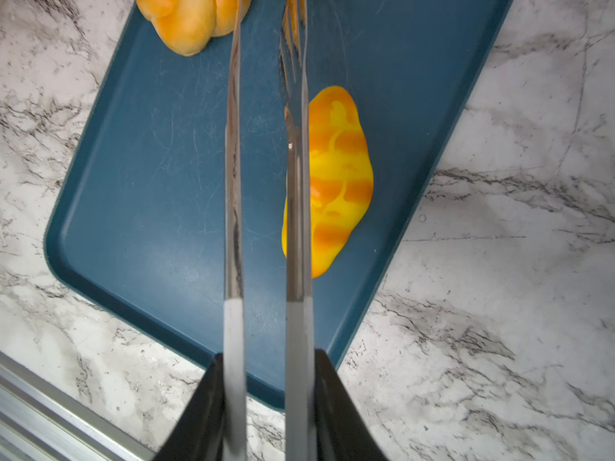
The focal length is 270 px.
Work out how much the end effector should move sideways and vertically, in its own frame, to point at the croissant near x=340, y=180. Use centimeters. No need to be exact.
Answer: It's 5 cm right and 3 cm up in the gripper's frame.
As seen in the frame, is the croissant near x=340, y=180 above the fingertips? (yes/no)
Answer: Yes.
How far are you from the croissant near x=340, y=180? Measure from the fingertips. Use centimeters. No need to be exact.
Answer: I estimate 12 cm.
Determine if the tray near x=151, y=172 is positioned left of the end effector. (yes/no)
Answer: Yes
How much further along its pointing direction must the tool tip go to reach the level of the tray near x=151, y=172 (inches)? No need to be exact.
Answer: 6 in ahead.
